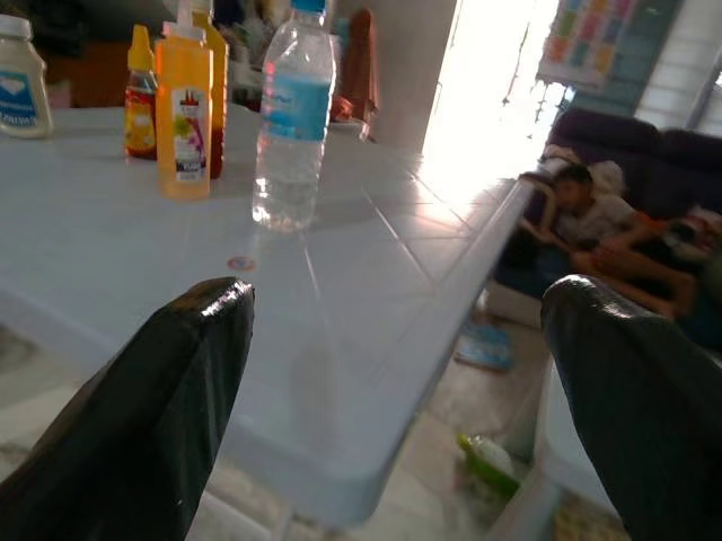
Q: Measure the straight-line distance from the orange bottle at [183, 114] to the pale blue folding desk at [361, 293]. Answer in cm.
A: 26 cm
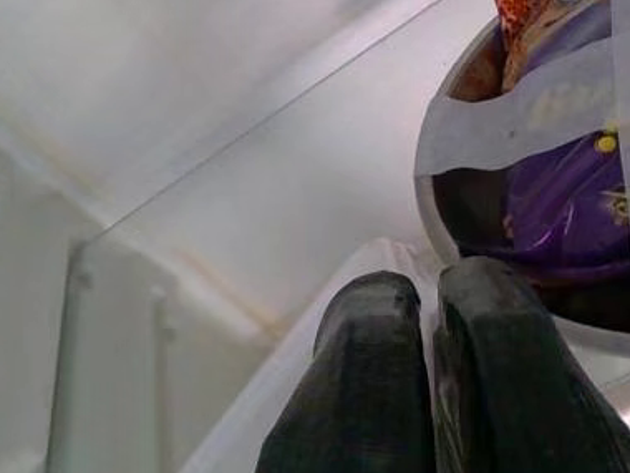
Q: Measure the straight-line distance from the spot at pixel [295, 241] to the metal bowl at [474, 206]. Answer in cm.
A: 25 cm
